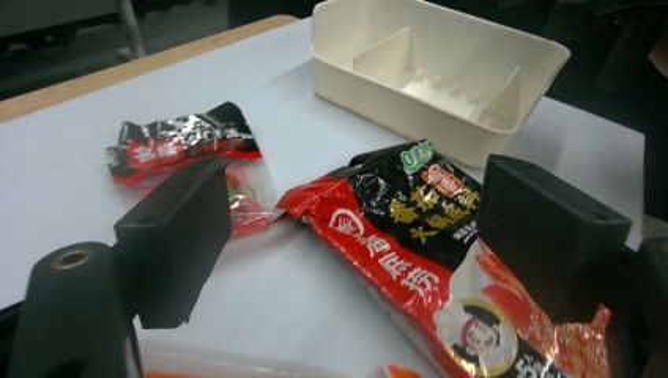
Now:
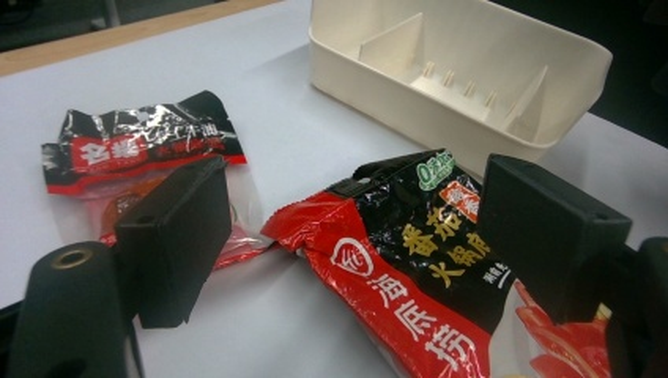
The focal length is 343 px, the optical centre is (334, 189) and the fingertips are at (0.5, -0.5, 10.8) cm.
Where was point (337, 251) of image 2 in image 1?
[334, 218]
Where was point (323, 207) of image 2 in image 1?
[324, 186]
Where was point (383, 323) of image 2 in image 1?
[369, 267]
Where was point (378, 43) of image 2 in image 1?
[371, 55]
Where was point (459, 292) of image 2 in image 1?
[432, 246]
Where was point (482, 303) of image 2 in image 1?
[449, 252]
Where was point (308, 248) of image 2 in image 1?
[310, 214]
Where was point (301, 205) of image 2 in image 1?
[307, 186]
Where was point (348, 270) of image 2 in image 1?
[344, 232]
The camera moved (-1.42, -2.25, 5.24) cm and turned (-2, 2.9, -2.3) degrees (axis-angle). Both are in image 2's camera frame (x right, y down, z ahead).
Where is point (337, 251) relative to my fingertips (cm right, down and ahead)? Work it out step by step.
Same point in image 1: (334, 218)
Lens distortion: small
With the camera's turn undone = (334, 218) rotated by (2, -2.9, 2.3) degrees = (316, 206)
Parallax in y = 206 − 251 = -45 px
Pixels from centre = 206 − 189 = 17 px
Depth = (focal length × move down − pixels from centre × move ahead) / parallax = (343 × (-2.25) − 17 × 5.24) / (-45) = (-771.75 − 89.08) / (-45) = -860.83 / (-45) = 19.1 cm
Right of the camera = (x − centre x) × depth / focal length = (337 − 334) × 19.1 / 343 = 0.2 cm
Down from the camera = (y − centre y) × depth / focal length = (251 − 189) × 19.1 / 343 = 3.5 cm
From the fingertips = (right, down, depth) − fingertips = (0.2, 3.5, 19.1) − (0.5, -0.5, 10.8) = (-0.3, 4.0, 8.3) cm
Between the fingers? no
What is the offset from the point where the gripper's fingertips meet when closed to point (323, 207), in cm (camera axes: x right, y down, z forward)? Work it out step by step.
Same point in image 1: (324, 186)
Lens distortion: small
With the camera's turn undone = (324, 186) rotated by (2, -2.9, 2.3) degrees = (307, 173)
Parallax in y = 173 − 207 = -34 px
Pixels from centre = 173 − 189 = -16 px
Depth = (focal length × move down − pixels from centre × move ahead) / parallax = (343 × (-2.25) − (-16) × 5.24) / (-34) = (-771.75 − (-83.84)) / (-34) = -687.91 / (-34) = 20.2 cm
Right of the camera = (x − centre x) × depth / focal length = (323 − 334) × 20.2 / 343 = -0.6 cm
Down from the camera = (y − centre y) × depth / focal length = (207 − 189) × 20.2 / 343 = 1.1 cm
From the fingertips = (right, down, depth) − fingertips = (-0.6, 1.1, 20.2) − (0.5, -0.5, 10.8) = (-1.1, 1.6, 9.4) cm
Between the fingers? no
